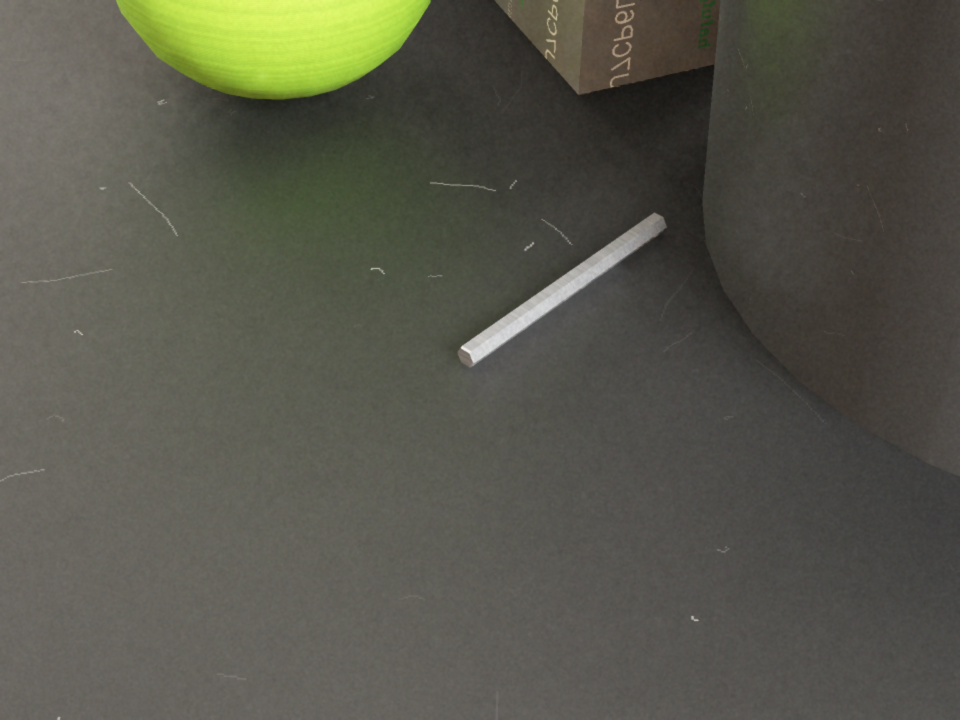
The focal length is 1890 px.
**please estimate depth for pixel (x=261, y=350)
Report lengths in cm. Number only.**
40.2

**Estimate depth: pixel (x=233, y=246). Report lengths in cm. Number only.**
43.0

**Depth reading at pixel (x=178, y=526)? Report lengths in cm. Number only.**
36.2

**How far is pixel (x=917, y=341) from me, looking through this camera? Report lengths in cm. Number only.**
36.6

